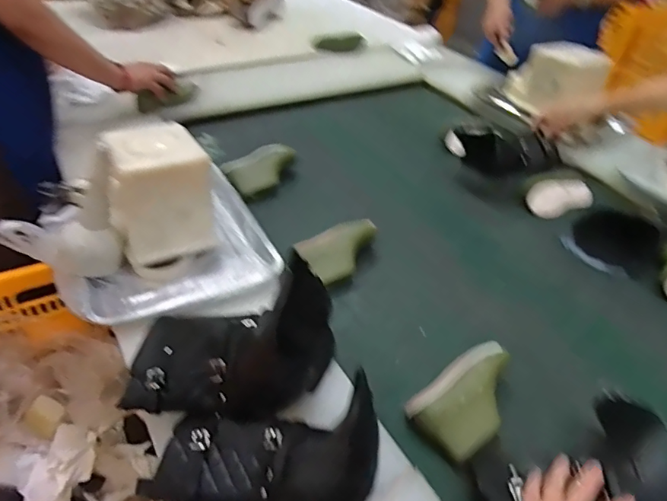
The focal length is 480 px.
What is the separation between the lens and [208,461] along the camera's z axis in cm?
50.0

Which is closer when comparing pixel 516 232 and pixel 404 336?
pixel 404 336

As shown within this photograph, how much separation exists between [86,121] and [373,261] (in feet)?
2.641

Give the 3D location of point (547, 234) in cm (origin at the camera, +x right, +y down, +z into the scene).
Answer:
(44.6, -3.3, 100.6)

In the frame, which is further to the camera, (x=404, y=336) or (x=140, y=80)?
(x=140, y=80)

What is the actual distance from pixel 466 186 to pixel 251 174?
0.479m

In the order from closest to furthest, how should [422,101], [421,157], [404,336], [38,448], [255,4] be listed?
[404,336] → [38,448] → [421,157] → [422,101] → [255,4]

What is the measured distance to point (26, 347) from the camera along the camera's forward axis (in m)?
0.925

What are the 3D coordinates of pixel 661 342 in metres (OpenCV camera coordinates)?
(0.581, 0.162, 0.856)

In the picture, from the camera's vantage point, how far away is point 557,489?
19.75 inches

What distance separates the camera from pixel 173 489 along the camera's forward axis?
493mm

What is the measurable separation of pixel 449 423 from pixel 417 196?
0.550 meters

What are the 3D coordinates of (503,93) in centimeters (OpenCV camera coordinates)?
(51.1, -47.1, 144.9)

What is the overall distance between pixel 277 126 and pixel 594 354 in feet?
2.917

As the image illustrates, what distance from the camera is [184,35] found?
1.665m

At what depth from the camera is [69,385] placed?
956 mm

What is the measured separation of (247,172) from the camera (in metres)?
1.023

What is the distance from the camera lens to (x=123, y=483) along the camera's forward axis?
0.897m

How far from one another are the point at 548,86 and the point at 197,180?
39.62 inches

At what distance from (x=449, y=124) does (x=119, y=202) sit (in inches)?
33.98

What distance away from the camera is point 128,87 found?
1.142 metres

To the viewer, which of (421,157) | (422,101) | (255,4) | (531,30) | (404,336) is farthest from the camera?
(255,4)

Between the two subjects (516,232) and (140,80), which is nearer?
(516,232)
